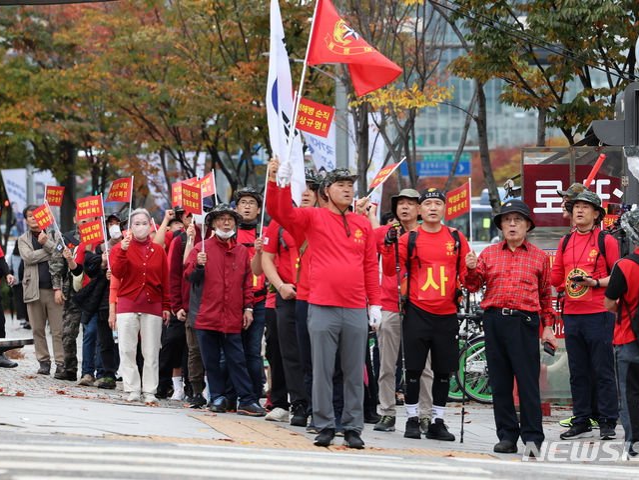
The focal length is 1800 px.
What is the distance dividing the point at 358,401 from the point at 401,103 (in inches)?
585

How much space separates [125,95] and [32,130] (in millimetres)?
9395

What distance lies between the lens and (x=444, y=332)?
1554cm

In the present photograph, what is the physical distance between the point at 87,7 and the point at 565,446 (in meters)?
36.9

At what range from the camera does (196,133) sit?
44.6 m

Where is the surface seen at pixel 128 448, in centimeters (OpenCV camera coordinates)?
(-133, 144, 1248)

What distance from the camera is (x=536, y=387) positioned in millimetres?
14696

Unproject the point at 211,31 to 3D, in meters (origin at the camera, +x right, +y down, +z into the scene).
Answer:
(-2.35, -4.51, 38.99)

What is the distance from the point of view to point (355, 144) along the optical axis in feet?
118

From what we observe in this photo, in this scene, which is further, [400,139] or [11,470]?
[400,139]

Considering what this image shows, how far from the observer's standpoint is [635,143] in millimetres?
18800

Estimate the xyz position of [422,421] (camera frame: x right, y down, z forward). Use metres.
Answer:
(0.95, 1.67, 16.57)

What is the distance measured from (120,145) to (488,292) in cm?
3687

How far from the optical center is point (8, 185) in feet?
180

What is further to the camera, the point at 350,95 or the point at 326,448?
the point at 350,95

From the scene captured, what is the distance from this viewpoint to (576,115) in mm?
27462

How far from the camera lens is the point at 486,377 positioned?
21.3 meters

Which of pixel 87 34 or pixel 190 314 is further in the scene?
pixel 87 34

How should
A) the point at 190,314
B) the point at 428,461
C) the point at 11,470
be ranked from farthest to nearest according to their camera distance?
the point at 190,314
the point at 428,461
the point at 11,470

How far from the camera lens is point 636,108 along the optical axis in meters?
18.9

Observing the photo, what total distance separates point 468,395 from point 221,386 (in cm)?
402

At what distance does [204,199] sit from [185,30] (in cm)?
2011

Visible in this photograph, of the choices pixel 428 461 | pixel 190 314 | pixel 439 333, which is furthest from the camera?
pixel 190 314
